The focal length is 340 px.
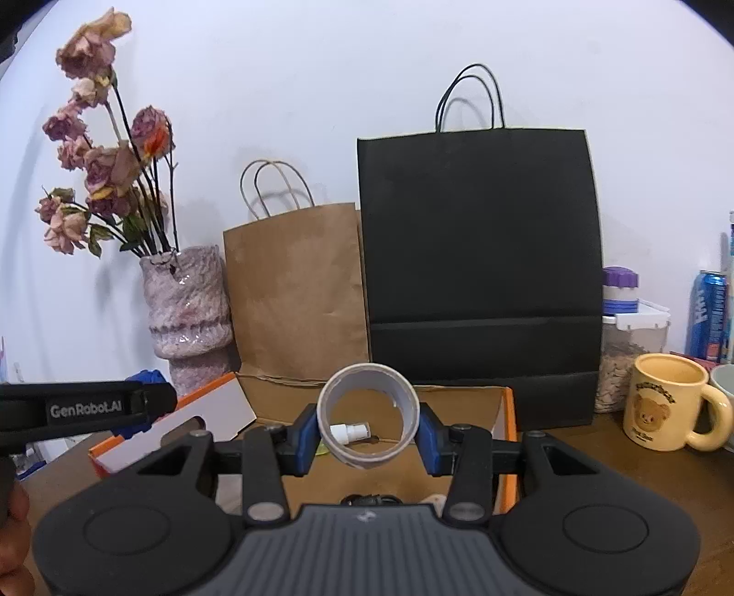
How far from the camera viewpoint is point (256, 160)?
1.487 ft

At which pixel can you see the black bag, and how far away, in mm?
(480, 270), 323 mm

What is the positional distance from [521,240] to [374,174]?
164 mm

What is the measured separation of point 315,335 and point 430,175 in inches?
9.04

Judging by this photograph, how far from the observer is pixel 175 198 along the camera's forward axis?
498 mm

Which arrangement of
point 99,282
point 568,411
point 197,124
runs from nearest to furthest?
point 568,411
point 197,124
point 99,282

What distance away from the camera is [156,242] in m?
0.42

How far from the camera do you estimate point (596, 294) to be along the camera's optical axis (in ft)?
0.96

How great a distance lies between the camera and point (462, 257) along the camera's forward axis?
0.33 metres

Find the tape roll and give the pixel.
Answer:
(368, 414)

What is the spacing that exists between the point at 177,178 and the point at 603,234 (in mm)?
681

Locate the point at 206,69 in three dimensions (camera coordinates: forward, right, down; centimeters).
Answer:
(42.4, -28.9, -46.9)

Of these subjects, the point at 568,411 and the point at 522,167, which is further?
the point at 568,411

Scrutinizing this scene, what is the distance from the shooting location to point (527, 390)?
0.33 meters

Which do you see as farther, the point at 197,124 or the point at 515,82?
the point at 197,124

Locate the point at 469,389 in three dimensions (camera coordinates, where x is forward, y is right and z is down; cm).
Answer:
(31.1, 9.6, 5.4)

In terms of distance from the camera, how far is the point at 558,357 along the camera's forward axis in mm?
319

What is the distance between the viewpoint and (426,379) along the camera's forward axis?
358 mm

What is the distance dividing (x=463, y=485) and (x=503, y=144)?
0.34 meters

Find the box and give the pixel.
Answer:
(507,435)
